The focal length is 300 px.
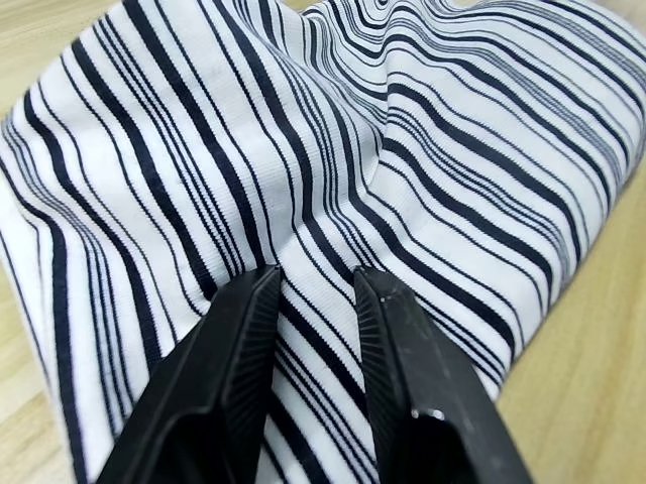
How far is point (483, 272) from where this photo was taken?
0.099m

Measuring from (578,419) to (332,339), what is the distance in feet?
0.253

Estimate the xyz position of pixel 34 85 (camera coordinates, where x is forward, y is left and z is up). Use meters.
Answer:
(0.089, 0.087, 0.052)

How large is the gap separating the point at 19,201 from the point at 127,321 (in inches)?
2.07

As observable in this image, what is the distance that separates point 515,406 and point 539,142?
0.094 metres

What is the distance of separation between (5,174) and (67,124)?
26mm

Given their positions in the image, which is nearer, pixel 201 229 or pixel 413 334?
pixel 413 334

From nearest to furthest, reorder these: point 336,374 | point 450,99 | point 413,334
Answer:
point 413,334, point 336,374, point 450,99

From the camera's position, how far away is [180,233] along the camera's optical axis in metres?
0.089

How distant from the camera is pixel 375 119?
0.124 metres

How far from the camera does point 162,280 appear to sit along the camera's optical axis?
0.088 meters

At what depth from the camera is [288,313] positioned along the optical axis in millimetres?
95

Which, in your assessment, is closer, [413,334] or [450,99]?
[413,334]

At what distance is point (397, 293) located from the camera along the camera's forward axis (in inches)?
2.92

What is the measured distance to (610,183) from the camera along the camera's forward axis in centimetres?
11.5

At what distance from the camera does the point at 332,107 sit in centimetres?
11.1

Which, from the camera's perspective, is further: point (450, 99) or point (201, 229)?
point (450, 99)

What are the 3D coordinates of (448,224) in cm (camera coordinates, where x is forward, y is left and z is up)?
(10.8, -4.3, 1.2)

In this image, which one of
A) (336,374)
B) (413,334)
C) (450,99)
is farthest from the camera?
(450,99)

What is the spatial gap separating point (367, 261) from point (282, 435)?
56 mm

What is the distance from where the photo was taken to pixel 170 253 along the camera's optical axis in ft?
0.292

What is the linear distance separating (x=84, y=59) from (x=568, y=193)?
161 millimetres

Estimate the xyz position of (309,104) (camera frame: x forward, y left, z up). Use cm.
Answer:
(10.5, 0.6, 5.3)
